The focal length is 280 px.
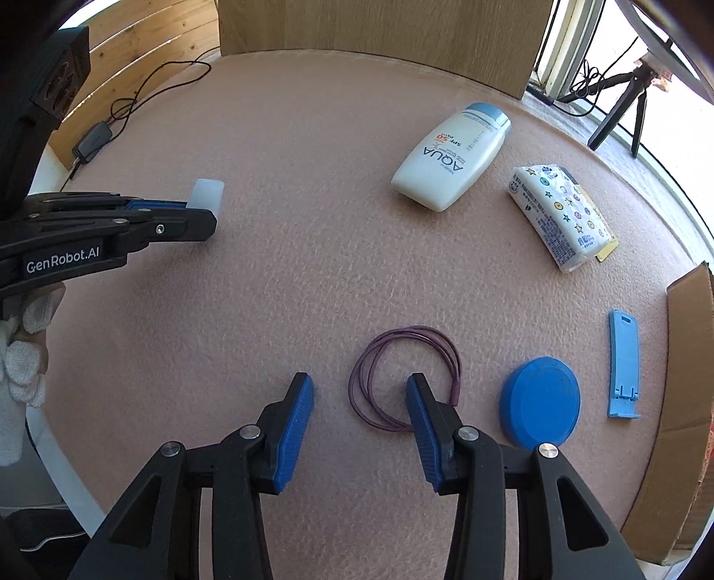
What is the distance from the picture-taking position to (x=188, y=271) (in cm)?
14.5

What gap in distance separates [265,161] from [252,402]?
0.542 feet

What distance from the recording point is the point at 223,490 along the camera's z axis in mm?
51

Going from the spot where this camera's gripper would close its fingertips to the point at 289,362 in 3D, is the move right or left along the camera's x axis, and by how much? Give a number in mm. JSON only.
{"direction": "left", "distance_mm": 34}

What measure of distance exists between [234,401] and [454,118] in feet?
0.768

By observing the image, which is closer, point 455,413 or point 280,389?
point 455,413

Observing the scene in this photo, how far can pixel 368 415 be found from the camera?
118 millimetres

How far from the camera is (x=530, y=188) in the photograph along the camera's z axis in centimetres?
14.0

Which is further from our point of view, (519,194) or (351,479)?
(519,194)

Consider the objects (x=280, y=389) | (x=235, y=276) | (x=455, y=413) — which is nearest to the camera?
(x=455, y=413)

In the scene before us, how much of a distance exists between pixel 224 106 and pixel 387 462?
0.352 meters

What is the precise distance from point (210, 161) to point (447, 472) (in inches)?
9.91

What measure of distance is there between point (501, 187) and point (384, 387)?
0.533 ft

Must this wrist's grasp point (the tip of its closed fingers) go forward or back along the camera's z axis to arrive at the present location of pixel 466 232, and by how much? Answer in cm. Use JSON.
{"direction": "forward", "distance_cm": 2.3}

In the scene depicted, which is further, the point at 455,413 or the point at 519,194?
the point at 519,194

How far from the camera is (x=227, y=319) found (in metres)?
0.134

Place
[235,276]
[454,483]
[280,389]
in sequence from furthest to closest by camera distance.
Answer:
[235,276]
[280,389]
[454,483]

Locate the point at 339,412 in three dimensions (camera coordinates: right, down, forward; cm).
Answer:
(-0.9, 4.7, 11.9)

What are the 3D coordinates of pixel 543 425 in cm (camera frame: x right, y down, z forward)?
(8.9, 5.6, 10.3)

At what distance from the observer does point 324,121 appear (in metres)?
0.194

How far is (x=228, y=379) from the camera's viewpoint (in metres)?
0.123

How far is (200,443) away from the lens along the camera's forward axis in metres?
0.111

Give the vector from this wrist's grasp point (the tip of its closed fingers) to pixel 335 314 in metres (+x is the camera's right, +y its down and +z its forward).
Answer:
(-0.012, -0.034, 0.006)

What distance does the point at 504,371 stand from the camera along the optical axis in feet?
0.408

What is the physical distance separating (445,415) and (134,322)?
0.181 m

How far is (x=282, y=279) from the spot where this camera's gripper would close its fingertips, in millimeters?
68

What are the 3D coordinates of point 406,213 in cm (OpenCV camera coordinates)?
(2.9, -5.7, 15.6)
